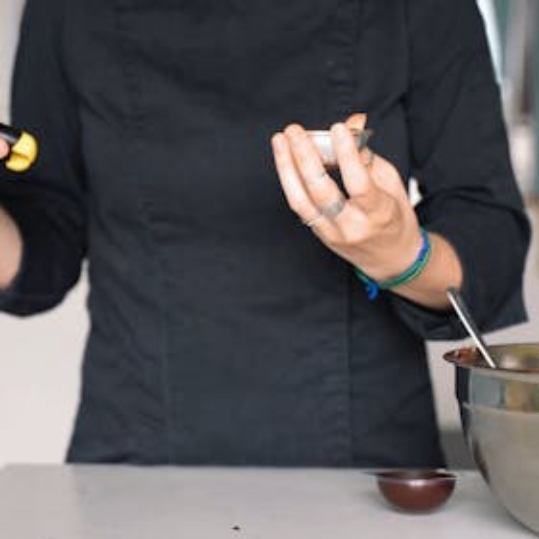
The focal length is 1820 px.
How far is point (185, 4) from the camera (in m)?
1.671
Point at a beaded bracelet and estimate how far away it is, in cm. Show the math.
Position in the image: (403, 275)
Opposite edges: (367, 292), (430, 250)
Size in the image = sqrt((430 - 367)^2 + (292 - 250)^2) = 76 px
Real size ≈ 6.2 cm
Distance from the camera = focal length * real size / size in the image = 1820 * 6.2 / 76 = 148.5 cm
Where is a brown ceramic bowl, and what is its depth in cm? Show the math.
Position in the image: (415, 488)
Opposite edges: (378, 488), (453, 490)
Size in the image = sqrt((453 - 378)^2 + (490 - 488)^2) = 75 px
Real size ≈ 5.6 cm
Distance from the camera = focal length * real size / size in the image = 1820 * 5.6 / 75 = 135.9 cm
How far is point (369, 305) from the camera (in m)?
1.646
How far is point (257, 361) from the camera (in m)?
1.625
